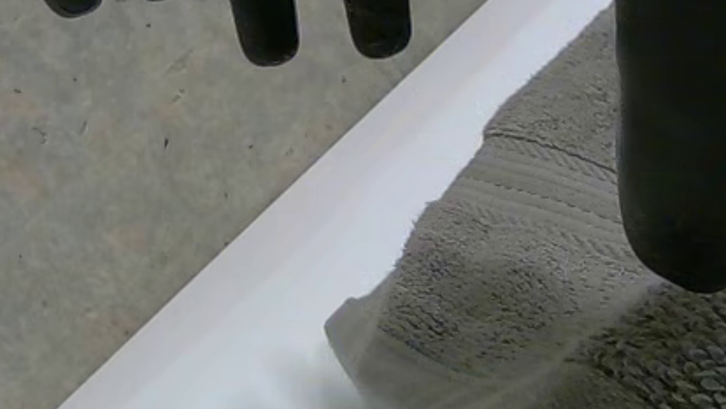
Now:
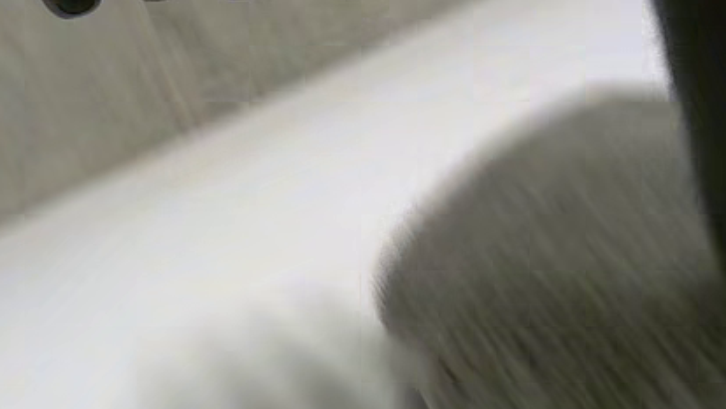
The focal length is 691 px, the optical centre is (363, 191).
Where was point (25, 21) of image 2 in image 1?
[221, 3]
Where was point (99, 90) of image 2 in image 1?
[303, 54]
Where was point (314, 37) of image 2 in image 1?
out of view
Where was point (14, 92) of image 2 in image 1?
[230, 75]
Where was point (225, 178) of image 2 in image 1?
[471, 85]
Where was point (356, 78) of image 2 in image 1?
out of view
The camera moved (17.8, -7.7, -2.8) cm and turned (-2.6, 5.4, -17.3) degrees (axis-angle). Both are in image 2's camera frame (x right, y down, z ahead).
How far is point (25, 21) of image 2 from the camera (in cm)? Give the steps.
Match in image 1: (221, 3)
Lens distortion: small
Without the rotation = (221, 3) rotated by (2.6, -5.4, 17.3) degrees = (220, -80)
Shift in x = 220 - 25 = 195 px
Pixels from centre = 220 - 363 = -143 px
Depth = (focal length * move right - pixels from centre * move ahead) / shift = (691 * 17.8 - (-143) * (-2.8)) / 195 = (12299.8 - 400.4) / 195 = 11899.4 / 195 = 61.0 cm
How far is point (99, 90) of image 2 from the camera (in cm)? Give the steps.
Match in image 1: (303, 54)
Lens distortion: small
Without the rotation = (303, 54) rotated by (2.6, -5.4, 17.3) degrees = (286, -2)
Shift in x = 286 - 99 = 187 px
Pixels from centre = 286 - 363 = -77 px
Depth = (focal length * move right - pixels from centre * move ahead) / shift = (691 * 17.8 - (-77) * (-2.8)) / 187 = (12299.8 - 215.6) / 187 = 12084.2 / 187 = 64.6 cm
